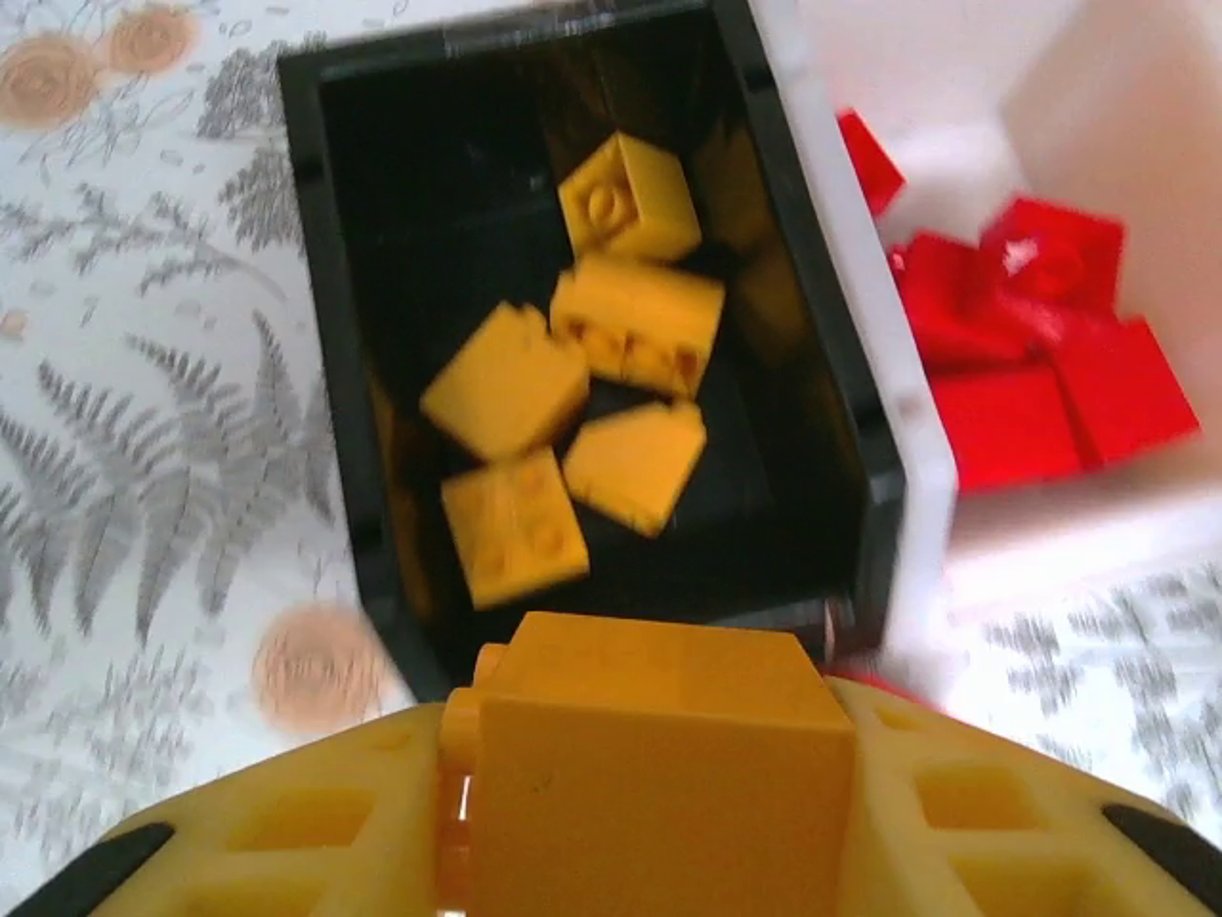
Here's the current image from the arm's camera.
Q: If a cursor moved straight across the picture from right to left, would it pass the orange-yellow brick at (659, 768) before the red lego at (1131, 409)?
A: no
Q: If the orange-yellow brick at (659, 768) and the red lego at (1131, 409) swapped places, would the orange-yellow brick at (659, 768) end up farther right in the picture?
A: yes
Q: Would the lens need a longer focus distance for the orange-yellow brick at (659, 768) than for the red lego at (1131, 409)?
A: no
